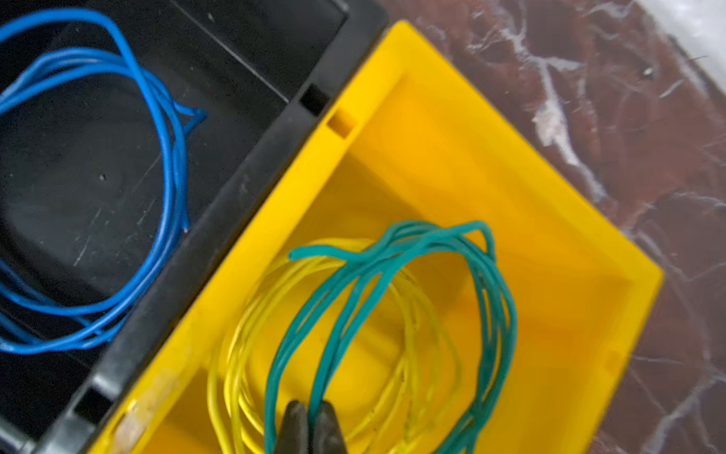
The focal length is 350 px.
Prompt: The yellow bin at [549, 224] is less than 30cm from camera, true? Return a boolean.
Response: True

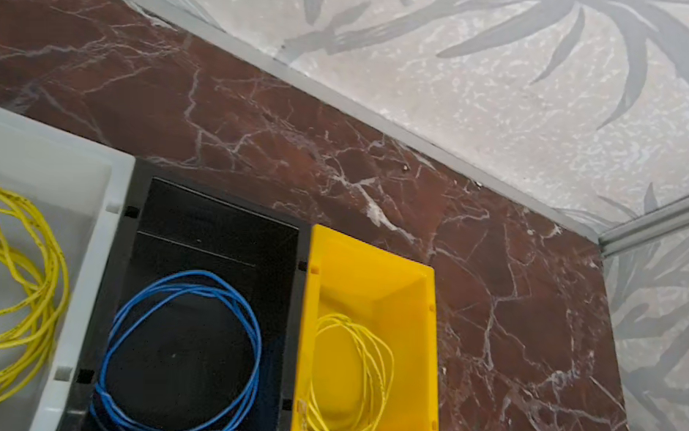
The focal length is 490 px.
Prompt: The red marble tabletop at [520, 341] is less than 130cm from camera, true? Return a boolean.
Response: True

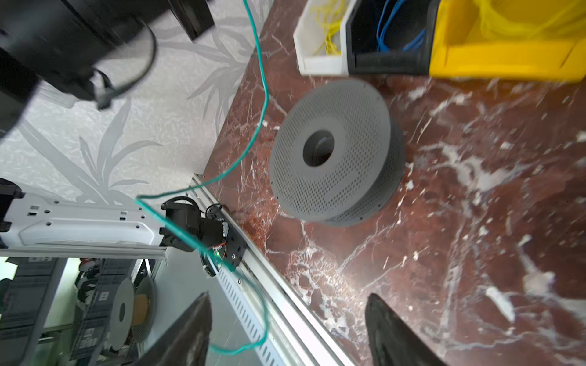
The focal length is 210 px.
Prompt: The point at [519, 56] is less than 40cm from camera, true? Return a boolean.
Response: True

